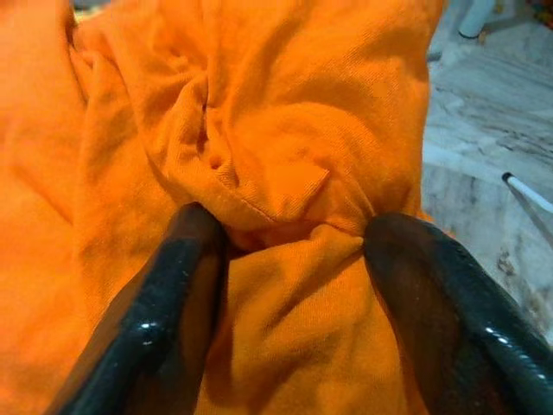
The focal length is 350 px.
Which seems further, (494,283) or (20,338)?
(20,338)

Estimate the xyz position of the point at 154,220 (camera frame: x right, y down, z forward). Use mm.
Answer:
(-34, 4, 97)

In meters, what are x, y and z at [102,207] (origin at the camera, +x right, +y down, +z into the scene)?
(-0.048, 0.000, 0.095)

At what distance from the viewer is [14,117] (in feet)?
0.363

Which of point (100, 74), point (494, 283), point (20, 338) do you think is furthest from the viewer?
point (100, 74)

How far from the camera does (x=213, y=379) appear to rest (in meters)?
0.085

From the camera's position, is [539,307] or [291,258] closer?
[291,258]

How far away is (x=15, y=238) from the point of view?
99 millimetres

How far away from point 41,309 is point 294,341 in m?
0.065

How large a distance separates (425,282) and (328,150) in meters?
0.045

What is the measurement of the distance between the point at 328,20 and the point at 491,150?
45.76 inches

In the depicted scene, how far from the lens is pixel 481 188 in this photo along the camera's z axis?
0.985 m

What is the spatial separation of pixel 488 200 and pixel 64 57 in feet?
3.553

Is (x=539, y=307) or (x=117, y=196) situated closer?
(x=117, y=196)

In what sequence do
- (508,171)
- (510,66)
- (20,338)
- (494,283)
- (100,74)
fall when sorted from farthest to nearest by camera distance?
(510,66), (508,171), (100,74), (20,338), (494,283)

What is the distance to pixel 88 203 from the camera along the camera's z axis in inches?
3.77

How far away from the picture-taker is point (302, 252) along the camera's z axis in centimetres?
9.2

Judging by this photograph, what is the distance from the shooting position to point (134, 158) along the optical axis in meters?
0.101

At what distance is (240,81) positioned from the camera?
106mm

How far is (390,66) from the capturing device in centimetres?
10.4

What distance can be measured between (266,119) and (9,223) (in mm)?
82

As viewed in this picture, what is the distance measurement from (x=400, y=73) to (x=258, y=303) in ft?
0.264

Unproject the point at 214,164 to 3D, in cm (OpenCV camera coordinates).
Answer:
(-1.8, -1.2, 9.8)
